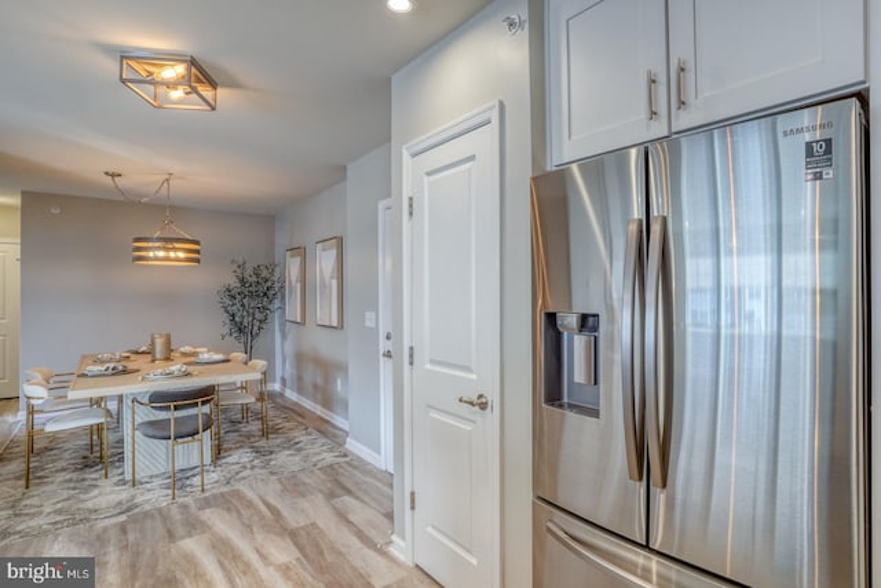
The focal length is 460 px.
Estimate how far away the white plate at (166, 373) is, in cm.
338.9
